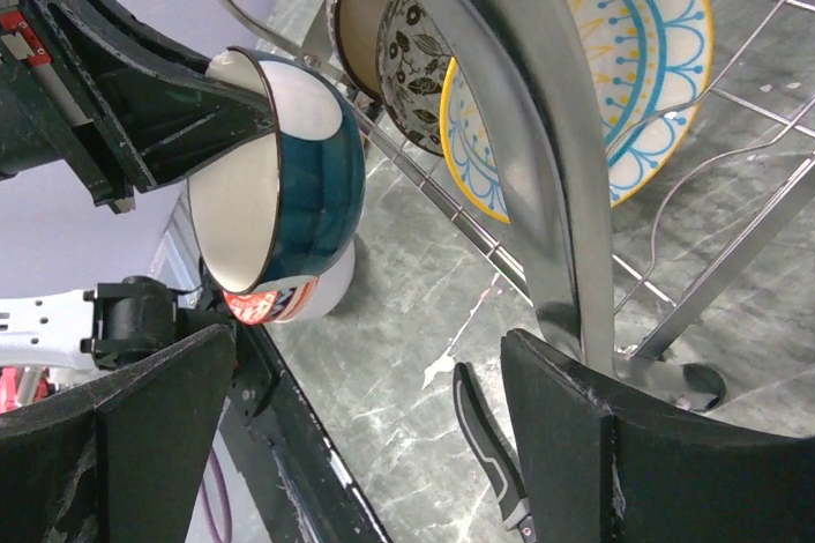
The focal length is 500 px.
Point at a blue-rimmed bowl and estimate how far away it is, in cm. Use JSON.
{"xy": [297, 236], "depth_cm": 21.0}
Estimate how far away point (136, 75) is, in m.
0.222
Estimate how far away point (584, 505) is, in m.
0.086
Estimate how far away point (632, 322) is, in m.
0.273
